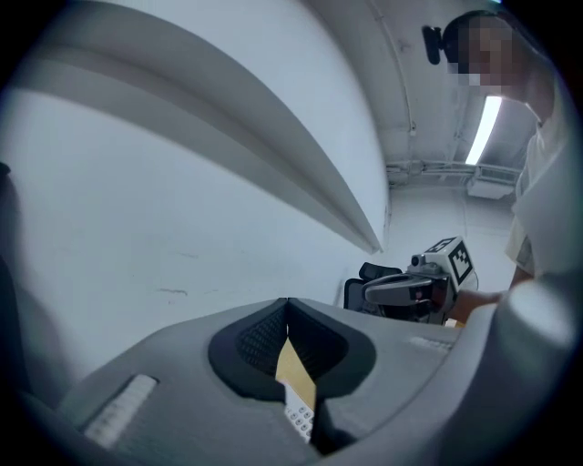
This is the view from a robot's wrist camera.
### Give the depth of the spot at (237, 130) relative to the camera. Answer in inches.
about 14.0 inches

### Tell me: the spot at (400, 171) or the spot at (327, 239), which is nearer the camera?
the spot at (327, 239)

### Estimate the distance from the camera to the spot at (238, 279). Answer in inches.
about 16.2 inches

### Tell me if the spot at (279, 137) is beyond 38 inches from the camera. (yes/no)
no

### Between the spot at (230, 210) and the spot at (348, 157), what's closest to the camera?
the spot at (230, 210)

